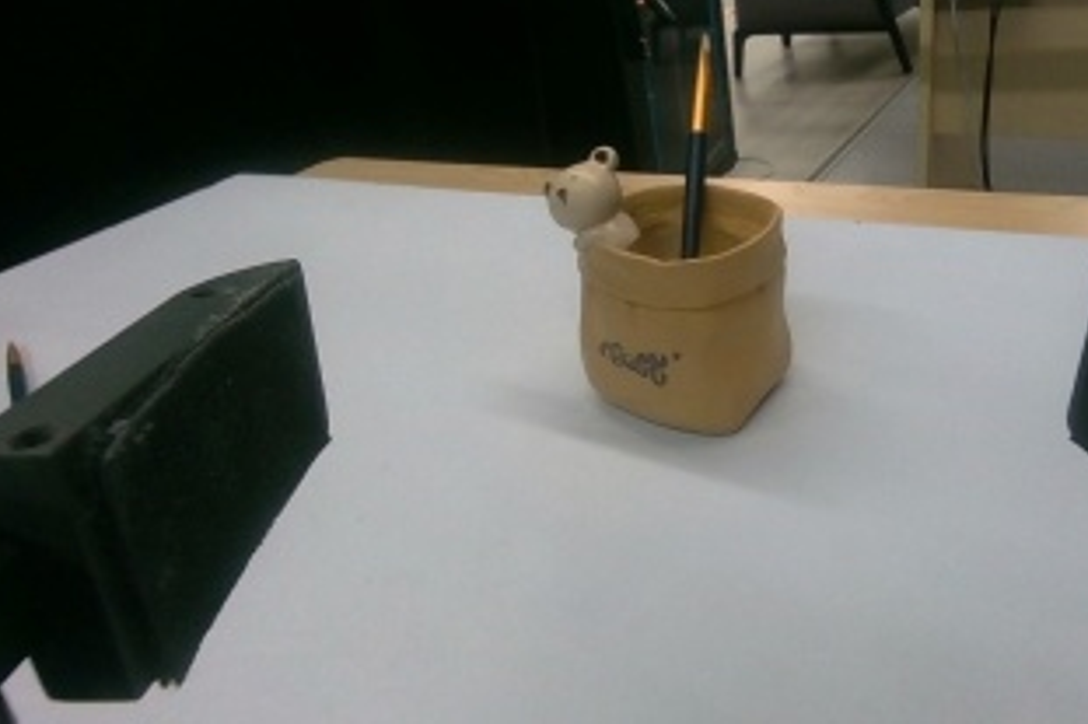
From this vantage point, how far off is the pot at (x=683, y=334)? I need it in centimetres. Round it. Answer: 27cm
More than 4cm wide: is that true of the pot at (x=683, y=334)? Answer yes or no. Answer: yes
